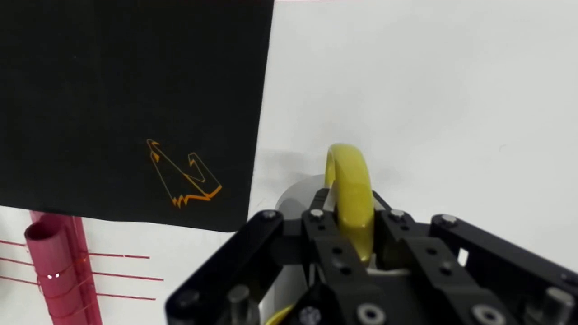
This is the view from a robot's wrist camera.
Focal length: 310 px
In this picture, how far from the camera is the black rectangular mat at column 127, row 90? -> 209 mm
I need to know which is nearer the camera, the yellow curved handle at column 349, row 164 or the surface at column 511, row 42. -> the yellow curved handle at column 349, row 164
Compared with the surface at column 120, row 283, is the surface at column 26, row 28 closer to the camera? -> yes
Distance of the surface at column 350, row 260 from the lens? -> 90 mm
